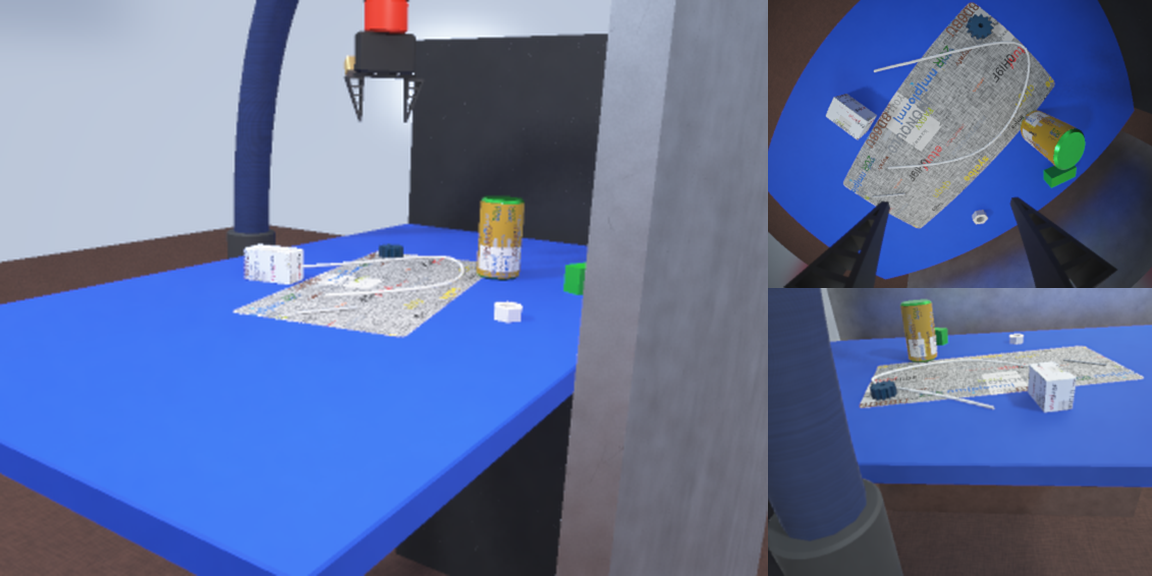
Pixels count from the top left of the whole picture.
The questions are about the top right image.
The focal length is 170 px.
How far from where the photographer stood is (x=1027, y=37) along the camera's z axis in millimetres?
260

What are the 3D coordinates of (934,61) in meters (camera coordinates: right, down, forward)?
(-0.040, -0.137, 0.261)

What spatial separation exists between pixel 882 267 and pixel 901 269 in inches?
2.97

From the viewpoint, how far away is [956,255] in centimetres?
47.2

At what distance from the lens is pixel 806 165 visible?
0.297 meters

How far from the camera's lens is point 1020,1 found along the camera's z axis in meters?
0.231

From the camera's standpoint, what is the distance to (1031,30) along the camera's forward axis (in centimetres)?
25.5

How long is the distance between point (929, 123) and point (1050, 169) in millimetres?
297

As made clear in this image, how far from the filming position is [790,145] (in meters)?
0.271

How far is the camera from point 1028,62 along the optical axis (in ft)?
0.908

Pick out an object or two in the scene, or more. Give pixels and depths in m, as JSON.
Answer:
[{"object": "box", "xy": [850, 115], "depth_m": 0.231}, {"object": "block", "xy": [1058, 175], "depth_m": 0.342}, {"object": "gear", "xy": [979, 30], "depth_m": 0.232}, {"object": "nut", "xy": [979, 214], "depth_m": 0.385}, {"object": "can", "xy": [1053, 138], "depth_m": 0.222}]

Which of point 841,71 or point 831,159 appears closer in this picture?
point 841,71

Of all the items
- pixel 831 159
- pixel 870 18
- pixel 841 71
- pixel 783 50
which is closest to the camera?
pixel 870 18

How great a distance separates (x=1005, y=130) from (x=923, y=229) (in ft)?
1.047

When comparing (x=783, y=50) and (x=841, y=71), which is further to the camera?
(x=783, y=50)

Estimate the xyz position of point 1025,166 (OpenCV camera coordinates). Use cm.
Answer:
(14.6, 5.0, 36.5)

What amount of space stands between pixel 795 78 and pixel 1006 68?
1588 millimetres

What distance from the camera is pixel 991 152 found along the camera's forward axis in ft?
1.115
